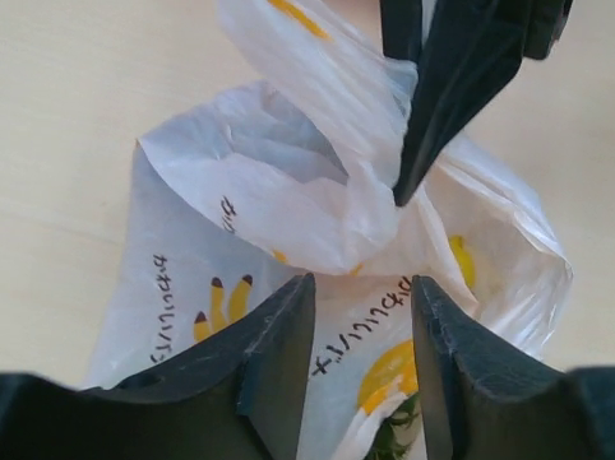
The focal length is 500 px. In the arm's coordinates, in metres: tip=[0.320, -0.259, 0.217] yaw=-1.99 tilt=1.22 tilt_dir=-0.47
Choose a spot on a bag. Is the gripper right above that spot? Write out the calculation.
Bag: at (263, 186)
Where the gripper would land: (334, 348)
Error right in the image: about -0.039 m
Error up in the image: about 0.064 m
Image right, in the arm's axes = (cos(yaw), sin(yaw)) = (cos(-1.99), sin(-1.99)) = (-0.407, -0.913)
Image up, in the arm's axes = (-sin(yaw), cos(yaw)) = (0.913, -0.407)
Move = error right * image right + error up * image up = -0.039 * (-0.407, -0.913) + 0.064 * (0.913, -0.407) = (0.074, 0.010) m
Target = tip + move = (0.320, -0.259) + (0.074, 0.010) = (0.394, -0.249) m
Length of the move = sqrt(0.074^2 + 0.010^2) = 0.075 m
Lined up (within 0.02 m)? 0.075 >= 0.02, so no
